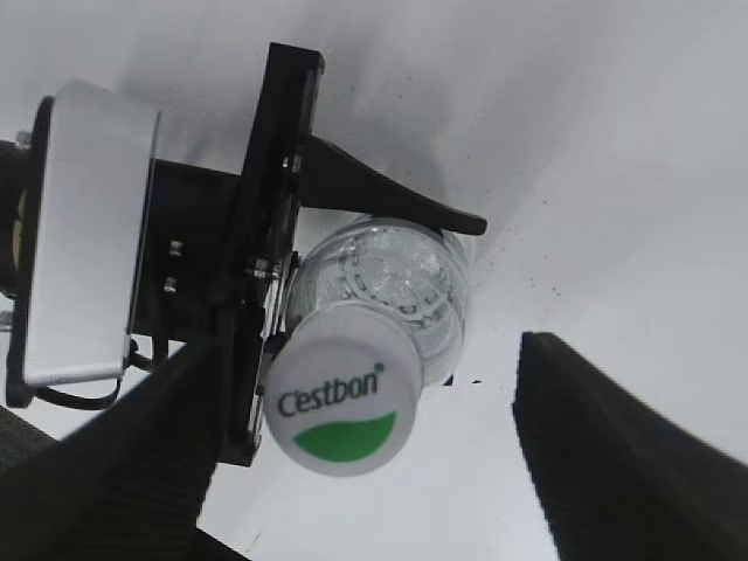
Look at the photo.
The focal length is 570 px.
- How would the gripper need to translate, in its own coordinates, for its tips to touch the cap at (345, 403)?
- left by 0.2 inches / down by 0.0 inches / back by 0.3 inches
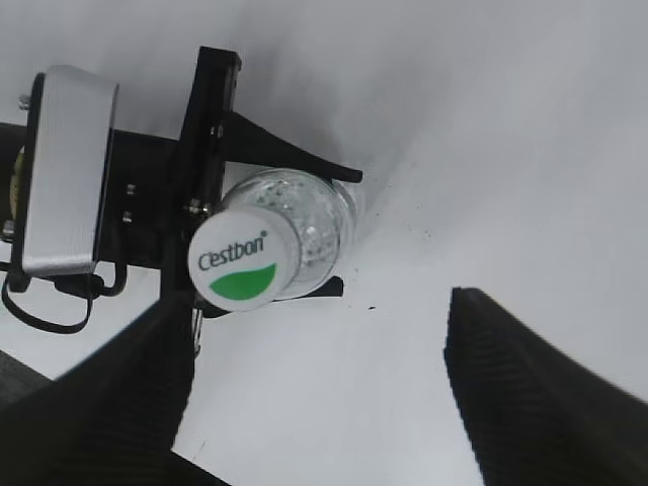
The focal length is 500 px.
- How would the gripper need to translate, in its own coordinates, for its tips to touch the cap at (241, 265)?
- left by 0.9 inches / up by 0.0 inches / forward by 1.2 inches
